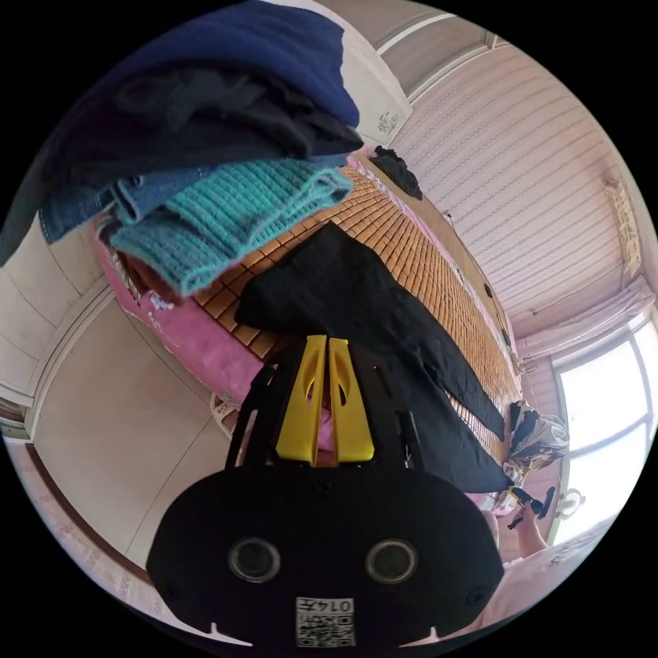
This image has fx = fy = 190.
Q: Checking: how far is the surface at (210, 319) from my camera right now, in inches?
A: 8 inches
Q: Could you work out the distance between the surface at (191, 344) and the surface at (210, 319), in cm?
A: 5 centimetres
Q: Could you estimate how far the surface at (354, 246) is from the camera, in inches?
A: 15 inches
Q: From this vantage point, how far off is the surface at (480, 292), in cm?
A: 106 centimetres
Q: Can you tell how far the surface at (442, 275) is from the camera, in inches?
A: 27 inches
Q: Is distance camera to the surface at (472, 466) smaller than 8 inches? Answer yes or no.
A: No
